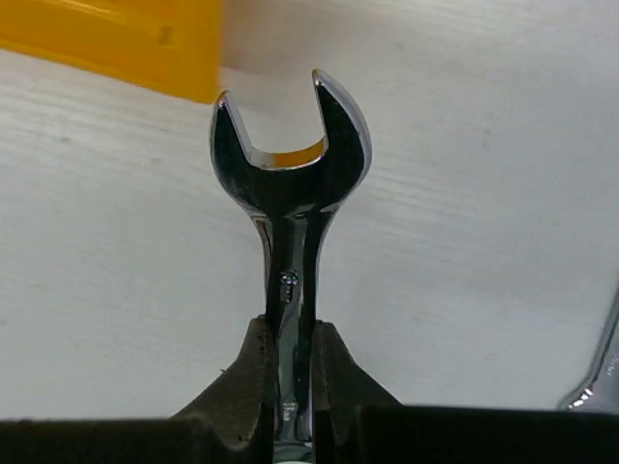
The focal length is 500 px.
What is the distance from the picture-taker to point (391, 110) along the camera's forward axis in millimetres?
180

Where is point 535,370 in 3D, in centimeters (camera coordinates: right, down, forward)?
(10.1, 6.2, 22.2)

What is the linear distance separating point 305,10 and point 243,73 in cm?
2.9

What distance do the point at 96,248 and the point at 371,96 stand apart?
123mm

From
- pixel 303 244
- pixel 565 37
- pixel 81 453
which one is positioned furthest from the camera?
pixel 565 37

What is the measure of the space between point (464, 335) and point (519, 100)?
0.322ft

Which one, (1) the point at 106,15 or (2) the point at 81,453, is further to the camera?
(1) the point at 106,15

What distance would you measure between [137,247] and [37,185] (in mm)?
44

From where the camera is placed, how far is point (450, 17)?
0.553 feet

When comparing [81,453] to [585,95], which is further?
[585,95]

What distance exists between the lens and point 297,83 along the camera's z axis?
177mm

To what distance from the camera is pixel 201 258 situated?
0.20 metres

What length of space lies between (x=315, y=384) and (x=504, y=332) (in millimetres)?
146

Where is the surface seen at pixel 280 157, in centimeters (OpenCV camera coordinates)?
(-0.6, -1.6, 11.1)

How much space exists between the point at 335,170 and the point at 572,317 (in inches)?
6.14

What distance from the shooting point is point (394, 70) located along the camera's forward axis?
0.17 metres

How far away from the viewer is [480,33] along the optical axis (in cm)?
17.1

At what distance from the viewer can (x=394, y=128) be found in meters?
0.18

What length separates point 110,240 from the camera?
0.20 m

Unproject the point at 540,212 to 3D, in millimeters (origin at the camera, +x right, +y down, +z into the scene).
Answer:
(88, -7, 194)

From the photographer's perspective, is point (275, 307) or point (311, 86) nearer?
point (275, 307)

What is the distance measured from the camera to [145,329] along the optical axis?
21.6 centimetres

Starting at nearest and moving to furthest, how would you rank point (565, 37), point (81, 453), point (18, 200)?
point (81, 453)
point (565, 37)
point (18, 200)
